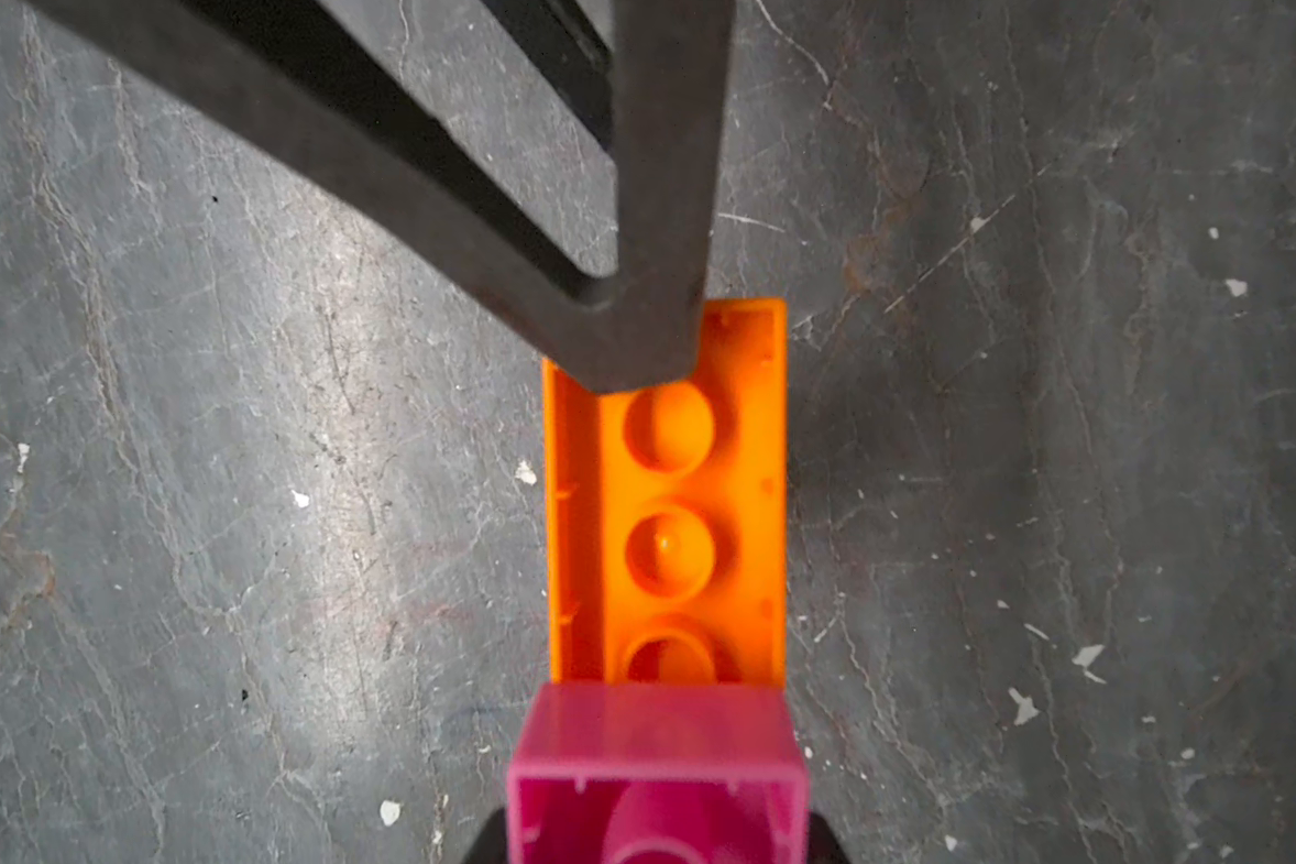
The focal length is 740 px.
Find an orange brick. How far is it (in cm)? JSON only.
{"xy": [681, 494], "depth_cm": 10.1}
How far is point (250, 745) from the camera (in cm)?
24.0
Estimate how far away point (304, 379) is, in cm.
23.0
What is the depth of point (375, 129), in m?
0.071
